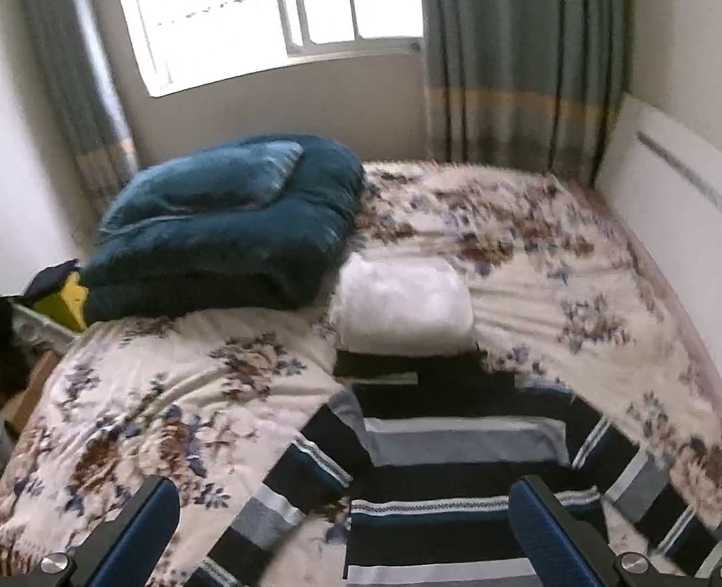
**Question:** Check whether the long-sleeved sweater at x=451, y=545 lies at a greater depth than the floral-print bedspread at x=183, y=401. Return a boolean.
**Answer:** False

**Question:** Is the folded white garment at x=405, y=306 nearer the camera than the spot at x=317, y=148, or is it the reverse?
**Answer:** The folded white garment at x=405, y=306.

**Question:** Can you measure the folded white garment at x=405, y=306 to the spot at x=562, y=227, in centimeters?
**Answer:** 79.4 cm.

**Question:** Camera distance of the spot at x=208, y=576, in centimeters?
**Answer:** 49.1 cm.

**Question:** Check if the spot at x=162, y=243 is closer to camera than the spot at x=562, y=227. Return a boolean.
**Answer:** True

